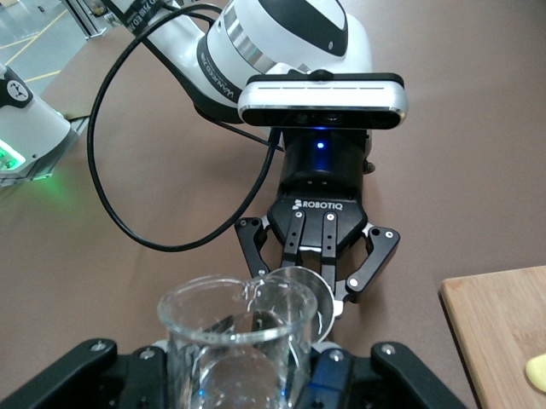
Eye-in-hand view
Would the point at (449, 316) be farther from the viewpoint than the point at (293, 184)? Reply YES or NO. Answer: YES
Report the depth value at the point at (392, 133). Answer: 44.7cm
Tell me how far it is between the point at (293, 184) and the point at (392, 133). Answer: 26.5cm
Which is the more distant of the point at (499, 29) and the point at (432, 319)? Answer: the point at (499, 29)
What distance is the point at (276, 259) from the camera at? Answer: 36.4cm
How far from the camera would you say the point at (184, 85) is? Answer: 33.4cm
